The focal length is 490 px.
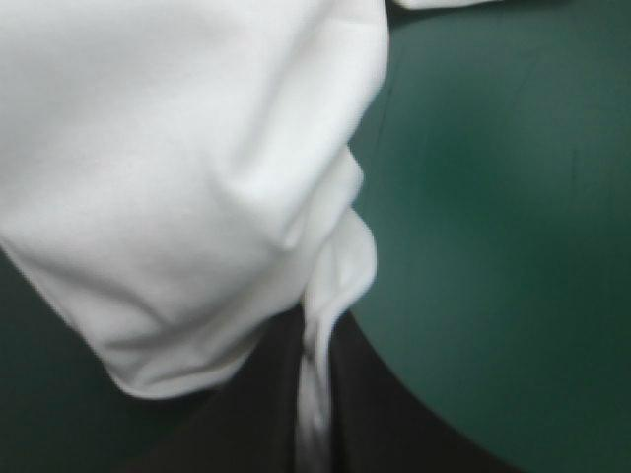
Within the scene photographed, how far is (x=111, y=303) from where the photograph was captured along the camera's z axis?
0.09m

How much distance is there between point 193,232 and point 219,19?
0.147 feet

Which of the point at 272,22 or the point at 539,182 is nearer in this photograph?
the point at 272,22

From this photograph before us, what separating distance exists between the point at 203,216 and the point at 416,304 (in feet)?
0.21

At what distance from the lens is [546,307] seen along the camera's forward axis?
5.41 inches

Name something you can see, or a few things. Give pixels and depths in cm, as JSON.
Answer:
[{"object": "T-shirt", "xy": [178, 177], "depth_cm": 9.2}]

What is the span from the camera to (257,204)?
0.305 feet

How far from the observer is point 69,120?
3.77 inches

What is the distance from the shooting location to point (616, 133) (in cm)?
15.9

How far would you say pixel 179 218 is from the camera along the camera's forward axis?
0.09 metres

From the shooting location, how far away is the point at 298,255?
104 mm

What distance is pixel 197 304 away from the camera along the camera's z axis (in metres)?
0.10

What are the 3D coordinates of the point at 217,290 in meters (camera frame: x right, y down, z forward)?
(-0.018, 0.015, 0.095)

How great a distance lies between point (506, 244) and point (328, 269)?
5.8 centimetres

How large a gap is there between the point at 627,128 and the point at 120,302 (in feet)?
0.53

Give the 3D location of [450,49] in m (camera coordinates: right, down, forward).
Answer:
(0.043, -0.051, 0.154)

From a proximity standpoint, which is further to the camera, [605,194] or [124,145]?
[605,194]
